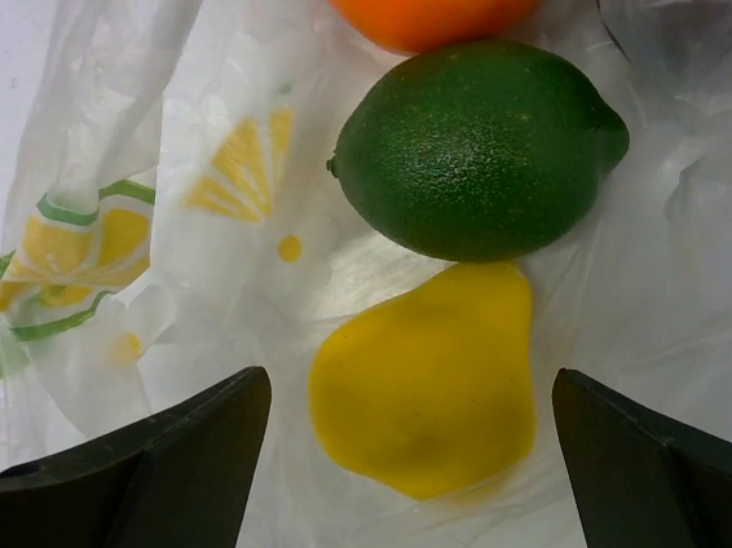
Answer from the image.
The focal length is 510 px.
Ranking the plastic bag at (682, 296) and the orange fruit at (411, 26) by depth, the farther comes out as the plastic bag.
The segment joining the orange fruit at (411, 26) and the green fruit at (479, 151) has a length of 44 mm.
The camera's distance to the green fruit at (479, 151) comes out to 136 mm.
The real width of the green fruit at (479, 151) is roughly 70 mm.
